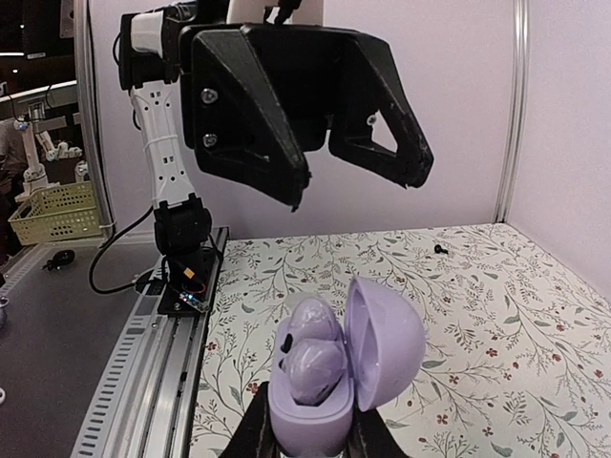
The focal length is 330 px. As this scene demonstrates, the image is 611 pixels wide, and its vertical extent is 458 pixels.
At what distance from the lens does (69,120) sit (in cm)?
65.3

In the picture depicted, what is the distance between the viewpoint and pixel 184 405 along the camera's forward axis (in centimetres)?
30.8

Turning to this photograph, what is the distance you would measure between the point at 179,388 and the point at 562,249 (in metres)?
0.785

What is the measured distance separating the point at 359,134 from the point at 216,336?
0.358 meters

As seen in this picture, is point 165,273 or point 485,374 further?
point 165,273

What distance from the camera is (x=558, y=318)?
0.406m

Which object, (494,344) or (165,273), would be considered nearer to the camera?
(494,344)

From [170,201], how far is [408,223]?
572mm

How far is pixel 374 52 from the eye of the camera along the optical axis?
13.0 centimetres

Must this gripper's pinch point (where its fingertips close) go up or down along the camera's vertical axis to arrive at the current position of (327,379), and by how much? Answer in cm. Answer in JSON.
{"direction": "up", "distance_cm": 1.9}

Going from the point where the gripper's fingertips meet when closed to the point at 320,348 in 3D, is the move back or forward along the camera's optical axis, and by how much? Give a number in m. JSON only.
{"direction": "back", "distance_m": 0.024}

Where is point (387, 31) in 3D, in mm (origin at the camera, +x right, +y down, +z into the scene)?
(172, -416, 594)

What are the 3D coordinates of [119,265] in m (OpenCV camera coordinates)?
(-0.376, 0.078, 0.580)

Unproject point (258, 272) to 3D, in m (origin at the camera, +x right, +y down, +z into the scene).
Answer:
(-0.085, 0.080, 0.569)

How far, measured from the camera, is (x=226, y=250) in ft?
2.109

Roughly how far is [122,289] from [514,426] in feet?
2.014

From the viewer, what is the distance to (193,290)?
48.5 centimetres

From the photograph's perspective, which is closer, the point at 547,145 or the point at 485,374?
the point at 485,374

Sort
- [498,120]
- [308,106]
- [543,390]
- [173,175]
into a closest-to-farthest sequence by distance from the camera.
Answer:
1. [308,106]
2. [543,390]
3. [173,175]
4. [498,120]

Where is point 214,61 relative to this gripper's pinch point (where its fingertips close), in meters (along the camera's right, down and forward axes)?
(-0.035, -0.112, 0.011)

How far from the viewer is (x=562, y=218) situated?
0.577 m

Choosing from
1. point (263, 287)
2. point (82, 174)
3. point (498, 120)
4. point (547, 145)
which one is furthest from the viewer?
point (82, 174)

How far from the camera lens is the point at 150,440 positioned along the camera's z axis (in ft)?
0.857

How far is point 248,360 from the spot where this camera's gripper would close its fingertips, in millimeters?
317

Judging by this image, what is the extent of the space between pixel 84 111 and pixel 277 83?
0.651m

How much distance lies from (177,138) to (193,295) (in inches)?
9.43

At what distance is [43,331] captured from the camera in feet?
1.258
